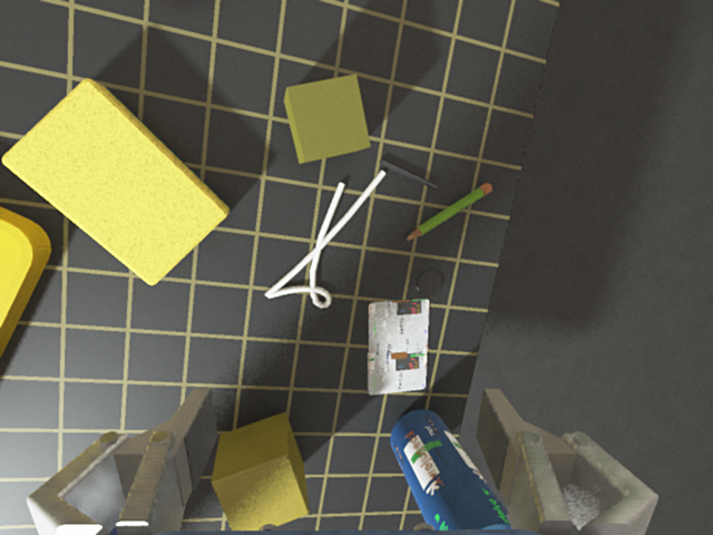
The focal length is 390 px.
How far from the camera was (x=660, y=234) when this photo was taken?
44.25 inches

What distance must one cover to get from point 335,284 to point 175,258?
0.121 meters

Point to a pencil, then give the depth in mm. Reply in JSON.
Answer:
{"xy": [450, 211], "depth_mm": 322}

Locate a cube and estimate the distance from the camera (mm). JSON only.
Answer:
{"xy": [326, 118], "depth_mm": 250}

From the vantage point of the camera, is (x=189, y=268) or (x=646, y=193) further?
(x=646, y=193)

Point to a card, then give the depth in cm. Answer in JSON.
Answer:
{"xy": [397, 346], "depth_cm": 34.6}

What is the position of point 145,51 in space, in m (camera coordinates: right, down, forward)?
(-0.139, -0.142, 0.260)

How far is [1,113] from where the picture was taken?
25.1cm

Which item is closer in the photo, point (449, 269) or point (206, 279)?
point (206, 279)

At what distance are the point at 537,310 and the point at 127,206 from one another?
3.515ft

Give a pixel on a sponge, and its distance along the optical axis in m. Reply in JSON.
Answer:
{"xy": [117, 181], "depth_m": 0.248}

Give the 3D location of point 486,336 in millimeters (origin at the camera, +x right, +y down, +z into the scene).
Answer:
(354, 187, 1073)

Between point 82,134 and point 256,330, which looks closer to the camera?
point 82,134

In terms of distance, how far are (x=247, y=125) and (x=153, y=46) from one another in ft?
0.246

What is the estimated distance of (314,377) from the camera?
33.6 centimetres

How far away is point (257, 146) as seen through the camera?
287mm

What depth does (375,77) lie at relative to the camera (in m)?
0.294

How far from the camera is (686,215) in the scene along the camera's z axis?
1.129 m

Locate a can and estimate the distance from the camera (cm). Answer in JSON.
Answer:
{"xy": [443, 476], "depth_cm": 28.3}

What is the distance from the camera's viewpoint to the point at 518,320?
1085 millimetres

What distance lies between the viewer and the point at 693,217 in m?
1.136

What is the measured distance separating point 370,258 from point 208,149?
146 mm
